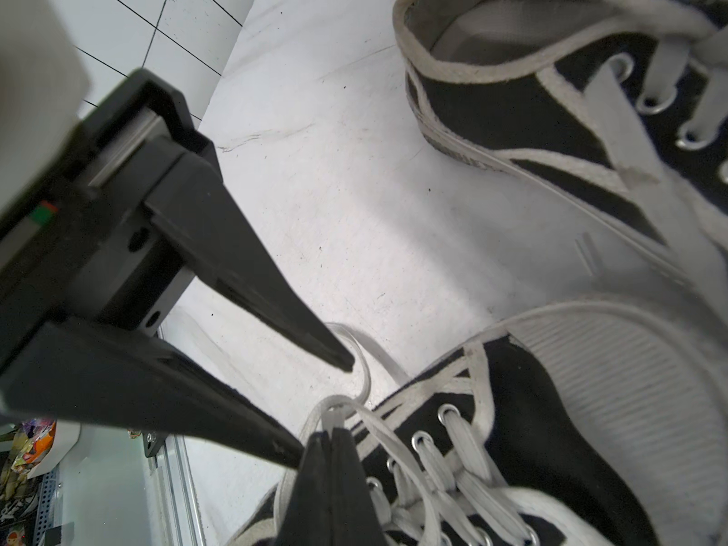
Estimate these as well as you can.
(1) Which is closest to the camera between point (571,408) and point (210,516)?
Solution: Point (571,408).
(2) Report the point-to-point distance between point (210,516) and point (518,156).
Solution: 37.1 centimetres.
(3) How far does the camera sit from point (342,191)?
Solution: 26.2 centimetres.
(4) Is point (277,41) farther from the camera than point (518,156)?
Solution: Yes.
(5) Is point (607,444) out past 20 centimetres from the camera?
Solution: No.
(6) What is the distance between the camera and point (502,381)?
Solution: 13.2 centimetres.
